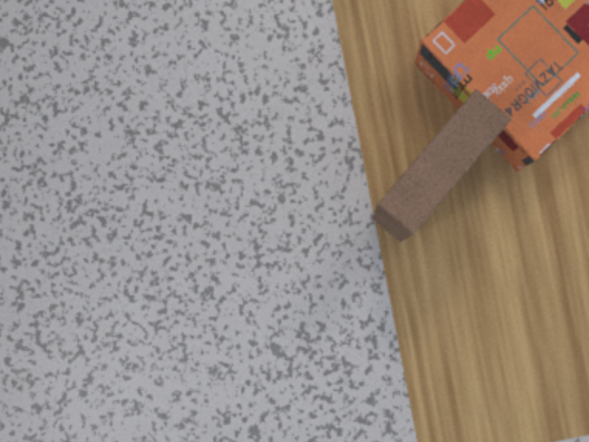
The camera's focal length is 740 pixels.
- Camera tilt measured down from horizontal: 84 deg
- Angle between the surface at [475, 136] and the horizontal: 0 deg
